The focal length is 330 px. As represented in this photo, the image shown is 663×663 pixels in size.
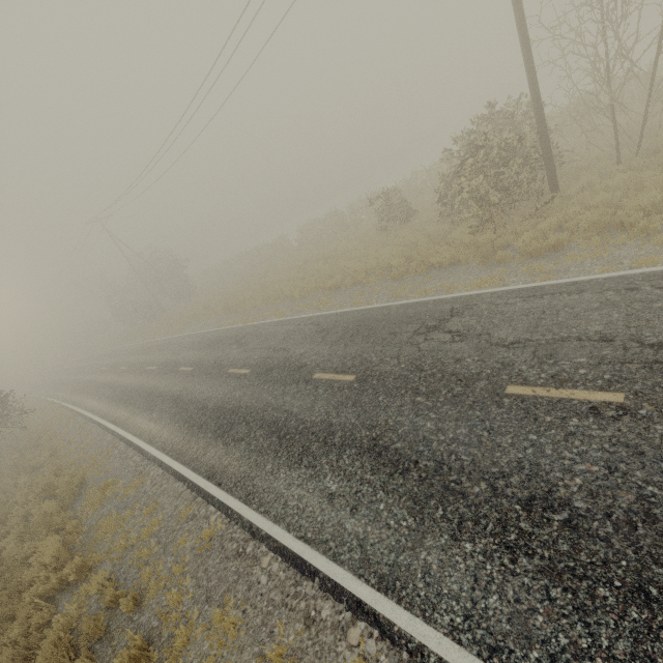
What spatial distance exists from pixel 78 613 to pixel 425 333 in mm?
9393

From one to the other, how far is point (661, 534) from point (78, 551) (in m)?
11.4

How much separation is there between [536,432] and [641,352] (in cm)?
207

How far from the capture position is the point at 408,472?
17.3 feet

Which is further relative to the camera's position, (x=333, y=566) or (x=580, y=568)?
(x=333, y=566)

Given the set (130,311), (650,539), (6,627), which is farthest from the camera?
(130,311)

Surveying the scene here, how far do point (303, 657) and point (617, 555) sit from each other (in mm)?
3789

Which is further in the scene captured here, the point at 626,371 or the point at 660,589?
the point at 626,371

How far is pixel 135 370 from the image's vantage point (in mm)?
20875

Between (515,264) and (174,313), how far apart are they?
31632mm

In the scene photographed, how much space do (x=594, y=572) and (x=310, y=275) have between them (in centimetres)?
1751

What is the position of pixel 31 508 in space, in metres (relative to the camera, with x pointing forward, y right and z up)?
(11.42, -10.33, -6.09)

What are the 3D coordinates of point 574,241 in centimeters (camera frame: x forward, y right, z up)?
(892, 654, 241)

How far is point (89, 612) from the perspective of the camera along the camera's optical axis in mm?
6473

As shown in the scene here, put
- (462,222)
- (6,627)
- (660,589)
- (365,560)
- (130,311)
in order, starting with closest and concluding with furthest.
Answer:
(660,589), (365,560), (6,627), (462,222), (130,311)

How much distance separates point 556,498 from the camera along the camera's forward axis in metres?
3.97

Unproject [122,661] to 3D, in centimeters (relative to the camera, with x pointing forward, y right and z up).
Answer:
(494, -311, -491)

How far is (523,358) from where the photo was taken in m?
6.00

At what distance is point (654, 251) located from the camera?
7094 mm

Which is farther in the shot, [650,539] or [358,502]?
[358,502]

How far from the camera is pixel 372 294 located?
505 inches

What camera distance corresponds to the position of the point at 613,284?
658 cm
